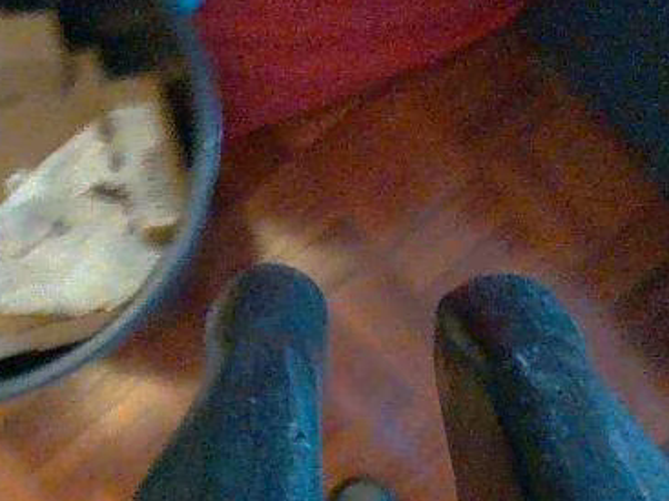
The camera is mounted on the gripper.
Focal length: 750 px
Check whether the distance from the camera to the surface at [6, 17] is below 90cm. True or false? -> True.
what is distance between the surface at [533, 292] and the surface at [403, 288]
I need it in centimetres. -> 59.0cm.
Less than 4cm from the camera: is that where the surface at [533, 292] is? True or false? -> False.
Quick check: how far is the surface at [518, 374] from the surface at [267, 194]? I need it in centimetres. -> 62.8cm.
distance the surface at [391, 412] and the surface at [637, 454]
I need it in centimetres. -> 60.9cm.
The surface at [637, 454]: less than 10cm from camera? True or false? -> True.
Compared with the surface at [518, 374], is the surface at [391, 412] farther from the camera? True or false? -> True.
